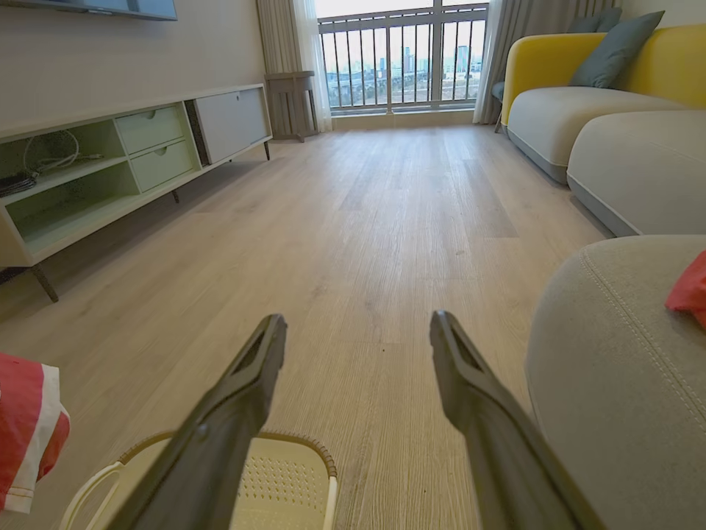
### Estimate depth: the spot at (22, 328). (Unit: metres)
Approximately 1.074 m

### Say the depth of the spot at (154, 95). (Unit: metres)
Approximately 2.112 m

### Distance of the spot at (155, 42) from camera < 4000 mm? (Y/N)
Y

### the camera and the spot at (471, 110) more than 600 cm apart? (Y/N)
N

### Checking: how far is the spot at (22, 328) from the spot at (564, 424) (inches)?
Approximately 55.1 in

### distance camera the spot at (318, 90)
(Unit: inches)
Approximately 151.0 in

